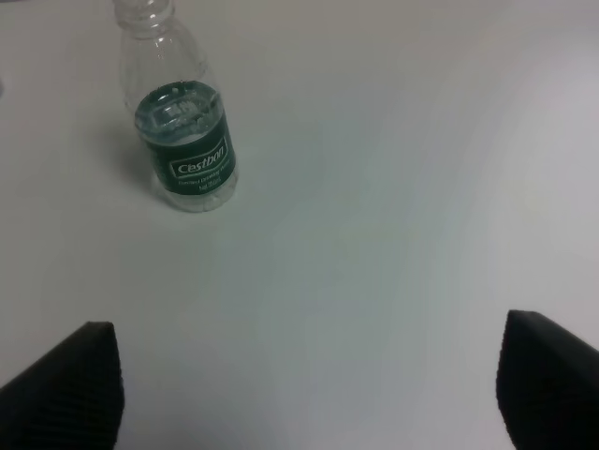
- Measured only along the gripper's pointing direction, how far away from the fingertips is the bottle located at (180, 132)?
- Looks like 23.2 centimetres.
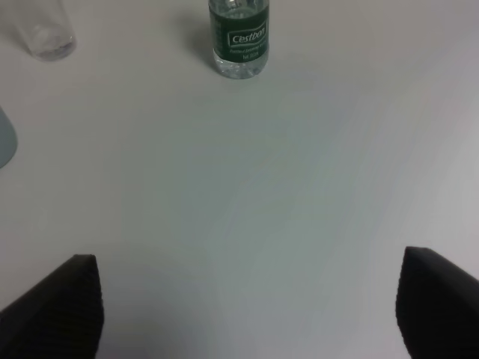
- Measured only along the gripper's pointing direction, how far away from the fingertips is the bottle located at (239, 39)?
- Looks like 36.6 centimetres.
